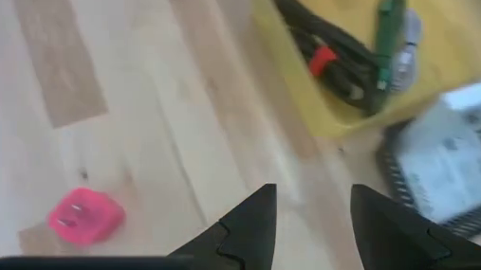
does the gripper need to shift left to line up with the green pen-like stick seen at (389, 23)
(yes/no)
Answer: No.
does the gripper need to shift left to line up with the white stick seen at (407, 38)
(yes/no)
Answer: No.
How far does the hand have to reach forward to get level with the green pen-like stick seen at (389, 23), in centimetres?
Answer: 28.2
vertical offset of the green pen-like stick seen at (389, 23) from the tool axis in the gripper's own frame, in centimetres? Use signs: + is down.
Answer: -6.0
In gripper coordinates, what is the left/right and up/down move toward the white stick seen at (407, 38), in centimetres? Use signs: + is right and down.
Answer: 12.6, -4.4
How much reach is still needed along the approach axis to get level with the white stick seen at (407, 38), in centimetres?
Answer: 27.1
